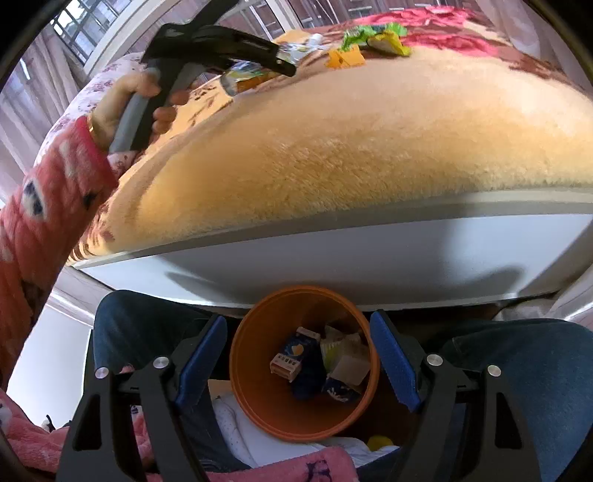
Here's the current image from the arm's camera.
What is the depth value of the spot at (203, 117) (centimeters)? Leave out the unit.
31.9
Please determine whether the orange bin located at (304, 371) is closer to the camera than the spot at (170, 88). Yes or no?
No.
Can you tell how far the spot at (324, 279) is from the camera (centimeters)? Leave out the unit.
34.4
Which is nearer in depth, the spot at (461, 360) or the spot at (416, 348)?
spot at (416, 348)
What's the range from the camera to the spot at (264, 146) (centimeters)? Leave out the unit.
13.7
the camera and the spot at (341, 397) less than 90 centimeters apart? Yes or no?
Yes.
